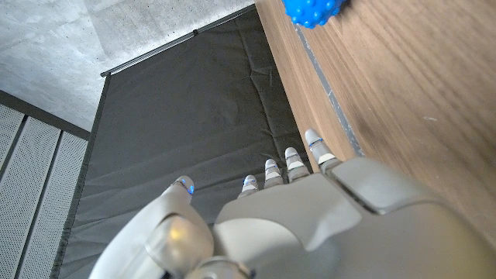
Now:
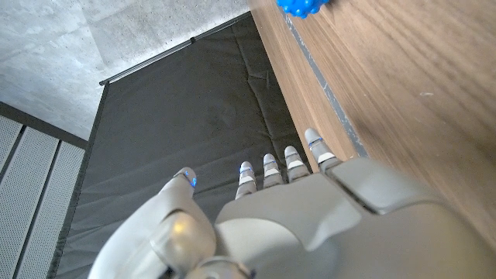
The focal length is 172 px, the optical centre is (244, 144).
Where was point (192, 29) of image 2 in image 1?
[195, 21]
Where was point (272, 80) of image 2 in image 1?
[275, 77]
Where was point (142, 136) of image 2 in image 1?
[145, 130]
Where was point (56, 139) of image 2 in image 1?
[58, 130]
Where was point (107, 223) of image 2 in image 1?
[111, 215]
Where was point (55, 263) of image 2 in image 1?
[61, 253]
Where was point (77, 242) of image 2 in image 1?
[82, 233]
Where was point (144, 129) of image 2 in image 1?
[146, 123]
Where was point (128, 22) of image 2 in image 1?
[129, 13]
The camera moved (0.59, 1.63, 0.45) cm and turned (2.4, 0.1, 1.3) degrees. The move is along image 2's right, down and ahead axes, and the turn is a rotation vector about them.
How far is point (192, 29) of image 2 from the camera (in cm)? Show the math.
Same point in image 1: (195, 21)
Lens distortion: small, but non-square pixels can throw off triangulation
Estimated depth ≈ 92.8 cm
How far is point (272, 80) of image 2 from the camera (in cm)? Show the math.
Same point in image 1: (275, 77)
Lens distortion: small, but non-square pixels can throw off triangulation
Estimated depth ≈ 69.5 cm
